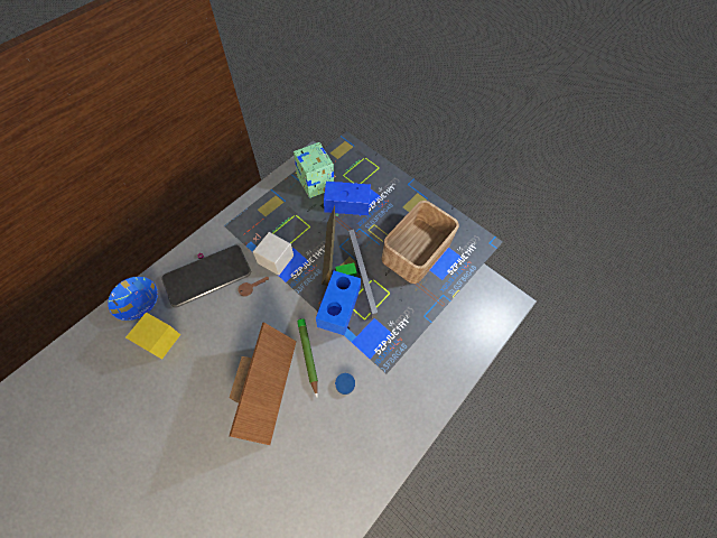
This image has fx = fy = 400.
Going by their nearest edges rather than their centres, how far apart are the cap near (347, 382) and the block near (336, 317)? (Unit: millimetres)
66 millimeters
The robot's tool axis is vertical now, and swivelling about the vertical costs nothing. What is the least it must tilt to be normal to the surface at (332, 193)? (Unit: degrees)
0°
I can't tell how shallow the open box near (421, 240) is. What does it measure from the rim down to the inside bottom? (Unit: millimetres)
58 millimeters
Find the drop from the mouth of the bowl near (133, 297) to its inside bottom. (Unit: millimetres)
18 millimeters
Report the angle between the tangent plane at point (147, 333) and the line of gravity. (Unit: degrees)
90°
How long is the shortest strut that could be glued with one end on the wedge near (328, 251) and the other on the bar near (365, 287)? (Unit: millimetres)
28 millimeters
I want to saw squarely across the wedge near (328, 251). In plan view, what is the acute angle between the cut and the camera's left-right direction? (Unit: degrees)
1°
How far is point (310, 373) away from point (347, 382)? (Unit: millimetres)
61 millimeters
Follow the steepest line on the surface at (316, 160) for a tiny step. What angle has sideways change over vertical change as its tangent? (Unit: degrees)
90°
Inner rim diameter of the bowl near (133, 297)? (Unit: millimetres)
79 millimeters
